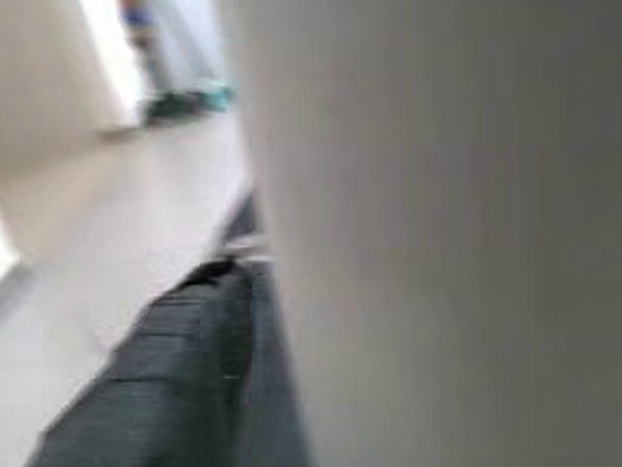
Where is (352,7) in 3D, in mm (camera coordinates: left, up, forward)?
(-3, 15, 45)

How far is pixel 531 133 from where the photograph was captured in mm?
44

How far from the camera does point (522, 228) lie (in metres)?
0.05

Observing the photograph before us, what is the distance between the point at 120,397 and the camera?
0.07m

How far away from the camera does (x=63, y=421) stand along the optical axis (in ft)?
0.22

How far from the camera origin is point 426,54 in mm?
44

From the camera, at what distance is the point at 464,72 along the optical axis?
0.04 m

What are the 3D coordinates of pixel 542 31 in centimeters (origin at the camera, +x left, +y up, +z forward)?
(-1.5, 1.3, 4.1)

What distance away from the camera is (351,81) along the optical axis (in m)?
0.05

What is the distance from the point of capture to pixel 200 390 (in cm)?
7.2

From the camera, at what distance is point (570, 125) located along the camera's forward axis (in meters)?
0.04
